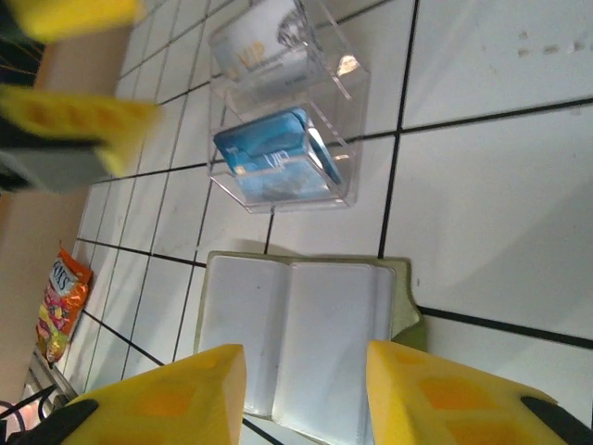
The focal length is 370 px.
the whitish-grey card at (264, 42) ahead of fingertips along the tool axis: 7.7 in.
the blue card at (270, 149) left or right of hand: Left.
gripper aim correction toward the whitish-grey card at (264, 42): Left: 0.9 in, up: 2.9 in.
axial distance tip to the blue card at (270, 149): 6.5 in.
Vertical direction from the gripper axis to the blue card at (270, 149) in wrist view: Up.
